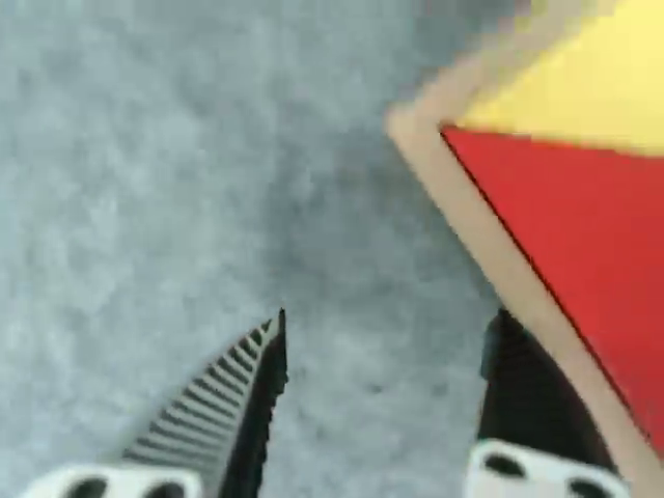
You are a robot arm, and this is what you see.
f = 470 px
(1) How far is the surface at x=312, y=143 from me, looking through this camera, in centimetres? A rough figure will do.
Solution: 13
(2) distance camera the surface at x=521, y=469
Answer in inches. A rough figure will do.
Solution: 3
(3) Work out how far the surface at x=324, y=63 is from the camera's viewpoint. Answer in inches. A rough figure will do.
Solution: 5
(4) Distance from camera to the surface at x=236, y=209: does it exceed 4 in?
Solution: Yes.
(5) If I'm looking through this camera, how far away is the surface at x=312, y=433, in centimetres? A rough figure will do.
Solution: 14
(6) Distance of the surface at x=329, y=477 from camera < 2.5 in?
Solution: No.
